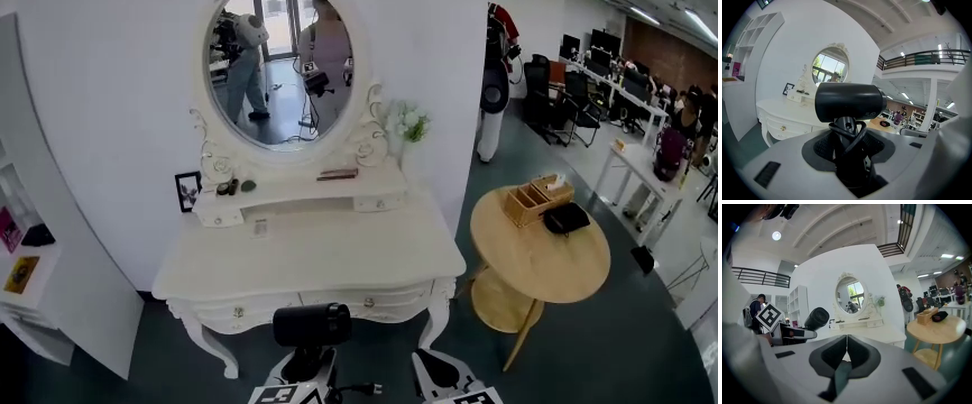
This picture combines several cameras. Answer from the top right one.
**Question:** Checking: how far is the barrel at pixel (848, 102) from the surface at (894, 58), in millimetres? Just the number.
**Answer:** 4357

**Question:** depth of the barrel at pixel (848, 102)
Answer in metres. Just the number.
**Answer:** 0.092

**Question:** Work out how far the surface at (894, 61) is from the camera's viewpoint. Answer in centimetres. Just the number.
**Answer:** 254.0

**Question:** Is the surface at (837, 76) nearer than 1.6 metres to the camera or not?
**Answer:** Yes

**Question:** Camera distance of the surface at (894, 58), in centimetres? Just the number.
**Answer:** 248.8

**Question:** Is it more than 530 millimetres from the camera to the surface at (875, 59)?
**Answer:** Yes

